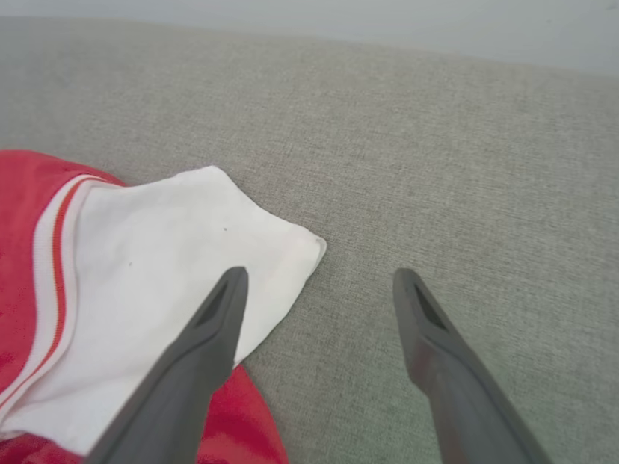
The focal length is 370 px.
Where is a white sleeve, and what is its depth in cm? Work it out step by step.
Location: (164, 232)
Edges: (65, 448), (231, 180)
Size in the image = sqrt((231 - 65)^2 + (448 - 180)^2) = 315 px
Physical size ≈ 12.6 cm
Distance = focal length * physical size / size in the image = 370 * 12.6 / 315 = 14.8 cm
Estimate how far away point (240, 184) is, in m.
0.209
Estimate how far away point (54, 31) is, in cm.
33.8
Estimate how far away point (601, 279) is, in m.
0.165
